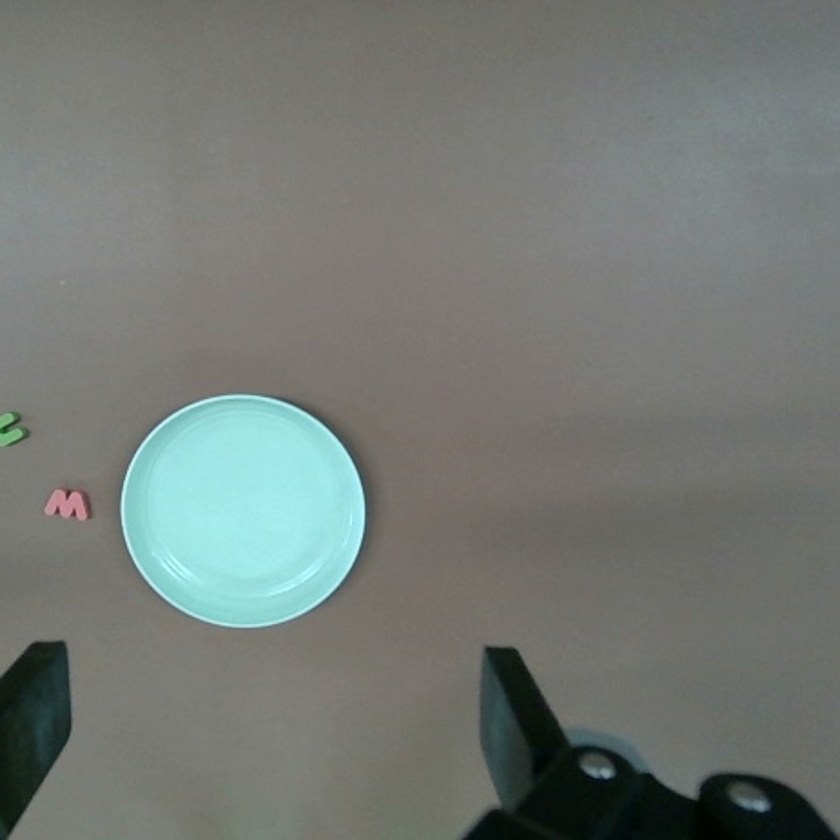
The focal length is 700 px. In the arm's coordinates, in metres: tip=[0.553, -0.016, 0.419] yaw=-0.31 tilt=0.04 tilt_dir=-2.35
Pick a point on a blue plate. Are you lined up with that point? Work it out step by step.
Blue plate: at (244, 512)
Spot straight below the gripper: (317, 404)
Gap right in the picture: about -0.063 m
Gap up in the picture: about -0.091 m
Picture right, in the arm's axes = (cos(yaw), sin(yaw)) = (cos(-0.31), sin(-0.31)) = (0.952, -0.305)
Picture up, in the arm's axes = (-sin(yaw), cos(yaw)) = (0.305, 0.952)
Move = gap right * picture right + gap up * picture up = -0.063 * (0.952, -0.305) + (-0.091) * (0.305, 0.952) = (-0.088, -0.067) m
Target = tip + move = (0.553, -0.016) + (-0.088, -0.067) = (0.465, -0.083) m
Length of the move = sqrt((-0.088)^2 + (-0.067)^2) = 0.111 m
Lined up (within 0.02 m)? 0.111 >= 0.02, so no
